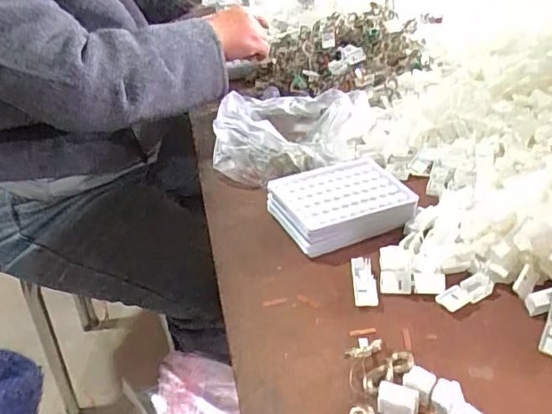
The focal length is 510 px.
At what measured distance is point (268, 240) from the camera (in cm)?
52.4

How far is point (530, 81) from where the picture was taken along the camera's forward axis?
0.62 meters

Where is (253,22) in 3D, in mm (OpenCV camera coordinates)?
(-35, -291, 809)

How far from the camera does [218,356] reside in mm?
873

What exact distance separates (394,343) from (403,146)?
316 millimetres

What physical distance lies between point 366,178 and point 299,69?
0.32 meters

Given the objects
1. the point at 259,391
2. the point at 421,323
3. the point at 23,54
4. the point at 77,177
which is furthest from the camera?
the point at 77,177

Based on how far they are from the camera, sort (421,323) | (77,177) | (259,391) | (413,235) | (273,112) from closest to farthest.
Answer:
(259,391) → (421,323) → (413,235) → (273,112) → (77,177)

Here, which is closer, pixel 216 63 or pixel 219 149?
pixel 219 149

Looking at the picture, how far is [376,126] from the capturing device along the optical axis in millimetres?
679

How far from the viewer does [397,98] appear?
2.379ft

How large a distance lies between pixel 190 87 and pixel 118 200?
0.26 metres

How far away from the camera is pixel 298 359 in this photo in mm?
406

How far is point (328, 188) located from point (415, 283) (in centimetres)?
14.6

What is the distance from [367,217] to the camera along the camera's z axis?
511 mm

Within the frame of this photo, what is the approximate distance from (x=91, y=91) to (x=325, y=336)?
0.40 meters

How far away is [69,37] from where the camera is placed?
61.4 centimetres

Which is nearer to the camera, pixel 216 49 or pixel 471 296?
pixel 471 296

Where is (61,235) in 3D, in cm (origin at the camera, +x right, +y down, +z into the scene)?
(-34.0, 4.6, 81.5)

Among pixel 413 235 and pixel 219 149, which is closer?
pixel 413 235

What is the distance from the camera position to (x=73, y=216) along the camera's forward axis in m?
0.83

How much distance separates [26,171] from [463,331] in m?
0.68

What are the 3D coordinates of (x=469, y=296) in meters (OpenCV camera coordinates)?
(0.172, 0.080, 0.457)
